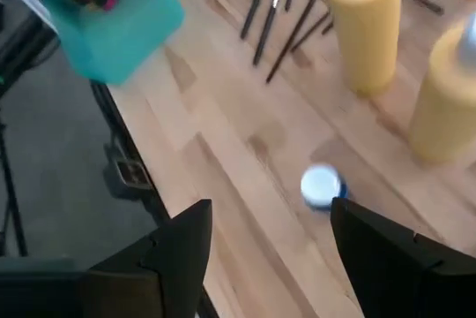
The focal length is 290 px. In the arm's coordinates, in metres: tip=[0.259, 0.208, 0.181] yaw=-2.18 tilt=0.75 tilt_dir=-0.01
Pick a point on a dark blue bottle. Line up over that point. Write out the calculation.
Dark blue bottle: pixel (323, 187)
Going straight down, the gripper lands at: (355, 221)
Error right in the image ≈ -0.006 m
Error up in the image ≈ 0.021 m
Image right, in the arm's axes = (cos(yaw), sin(yaw)) = (cos(-2.18), sin(-2.18)) = (-0.572, -0.820)
Image up, in the arm's axes = (-sin(yaw), cos(yaw)) = (0.820, -0.572)
Move = error right · image right + error up · image up = -0.006 · (-0.572, -0.820) + 0.021 · (0.820, -0.572) = (0.021, -0.007) m
New position = tip + move = (0.259, 0.208) + (0.021, -0.007) = (0.280, 0.201) m
Distance to move = √(0.021² + (-0.007)²) = 0.022 m
Lined up already (within 0.02 m)? 0.022 ≥ 0.02, so no
